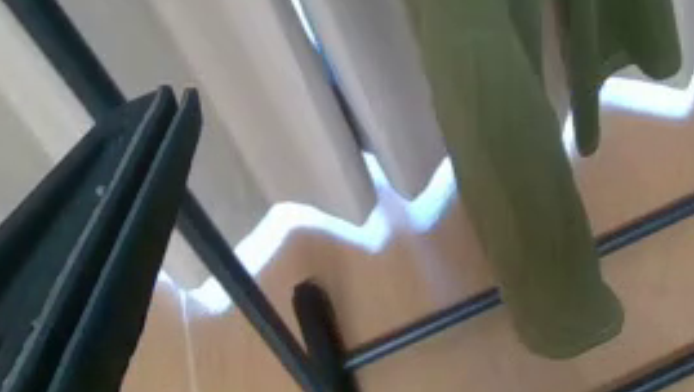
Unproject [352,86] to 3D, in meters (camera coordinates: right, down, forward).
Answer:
(0.007, -0.108, 0.823)

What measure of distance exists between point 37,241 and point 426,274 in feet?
2.715

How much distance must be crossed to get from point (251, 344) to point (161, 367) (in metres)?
0.111

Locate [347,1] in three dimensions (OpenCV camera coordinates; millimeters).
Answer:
(2, -173, 743)

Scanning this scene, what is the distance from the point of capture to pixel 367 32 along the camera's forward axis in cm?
77.7

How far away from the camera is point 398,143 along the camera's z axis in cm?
89.6

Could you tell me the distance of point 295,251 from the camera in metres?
1.026

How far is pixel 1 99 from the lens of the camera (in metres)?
0.799

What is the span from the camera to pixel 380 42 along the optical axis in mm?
793

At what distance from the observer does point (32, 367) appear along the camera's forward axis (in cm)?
12.6

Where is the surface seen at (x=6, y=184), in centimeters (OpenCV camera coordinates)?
(-32.5, -1.3, 85.2)

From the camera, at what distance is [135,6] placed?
28.24 inches

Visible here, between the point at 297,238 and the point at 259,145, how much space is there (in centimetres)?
17.7

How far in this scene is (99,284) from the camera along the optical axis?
14.0cm

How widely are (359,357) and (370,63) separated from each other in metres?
0.320

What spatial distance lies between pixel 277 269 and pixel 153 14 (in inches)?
15.21

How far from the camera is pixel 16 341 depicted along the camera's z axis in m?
0.127
